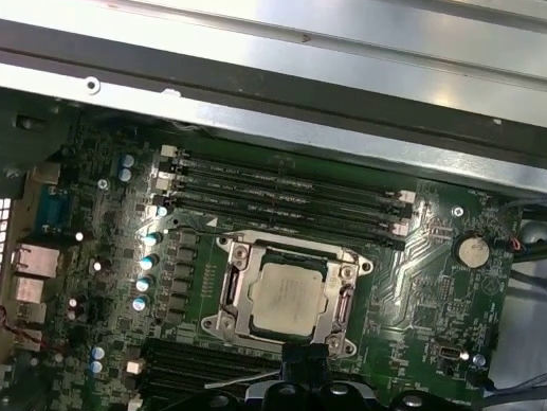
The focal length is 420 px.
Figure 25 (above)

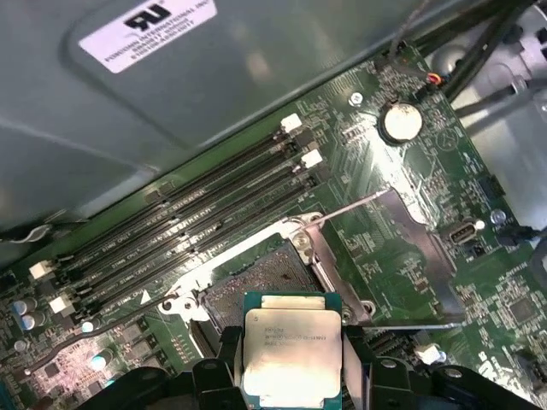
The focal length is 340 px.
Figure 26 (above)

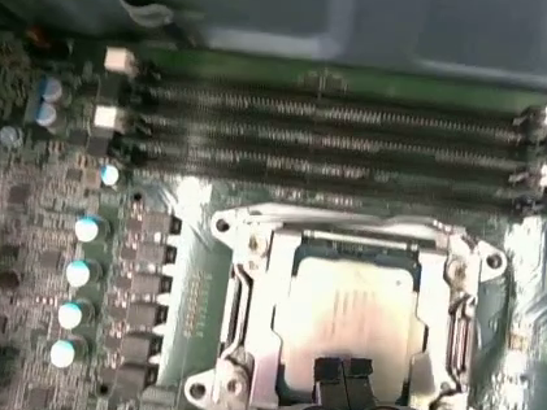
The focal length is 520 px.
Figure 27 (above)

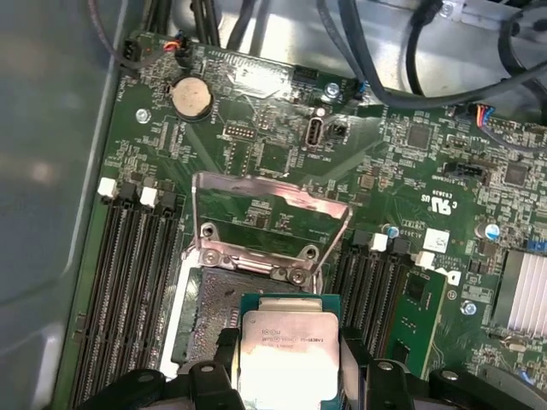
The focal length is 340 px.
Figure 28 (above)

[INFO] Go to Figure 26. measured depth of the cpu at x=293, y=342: 150 mm
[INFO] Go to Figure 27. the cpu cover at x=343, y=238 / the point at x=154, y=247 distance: 63 mm
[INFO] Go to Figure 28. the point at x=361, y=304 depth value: 180 mm
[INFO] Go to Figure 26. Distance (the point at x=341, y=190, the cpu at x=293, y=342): 83 mm
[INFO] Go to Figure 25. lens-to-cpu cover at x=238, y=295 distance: 267 mm
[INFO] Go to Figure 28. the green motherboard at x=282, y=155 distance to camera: 181 mm
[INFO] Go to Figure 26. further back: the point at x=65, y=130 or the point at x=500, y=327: The point at x=500, y=327
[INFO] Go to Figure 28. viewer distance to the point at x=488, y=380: 158 mm
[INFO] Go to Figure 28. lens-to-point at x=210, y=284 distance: 178 mm
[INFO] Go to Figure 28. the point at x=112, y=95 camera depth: 176 mm
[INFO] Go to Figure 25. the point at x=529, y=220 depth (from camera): 290 mm
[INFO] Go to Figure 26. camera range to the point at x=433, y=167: 185 mm
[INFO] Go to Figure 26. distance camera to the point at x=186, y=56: 95 mm
